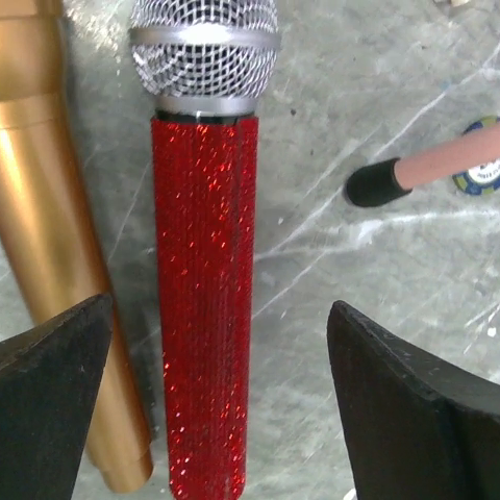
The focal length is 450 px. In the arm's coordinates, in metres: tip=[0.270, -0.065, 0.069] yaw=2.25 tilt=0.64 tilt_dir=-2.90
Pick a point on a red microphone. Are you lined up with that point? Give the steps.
Red microphone: at (203, 314)
Where the gripper would land if it went straight down: (204, 283)
Gap right in the picture ≈ 0.000 m
Gap up in the picture ≈ -0.013 m
Picture right, in the arm's axes = (cos(yaw), sin(yaw)) = (cos(2.25), sin(2.25)) = (-0.628, 0.778)
Picture up, in the arm's axes = (-sin(yaw), cos(yaw)) = (-0.778, -0.628)
Move = gap right × picture right + gap up × picture up = 0.000 × (-0.628, 0.778) + (-0.013) × (-0.778, -0.628) = (0.010, 0.008) m
Goal = tip + move = (0.270, -0.065) + (0.010, 0.008) = (0.280, -0.057) m
Length of the move = √(0.010² + 0.008²) = 0.013 m
Lined up (within 0.02 m)? 0.013 < 0.02, so yes
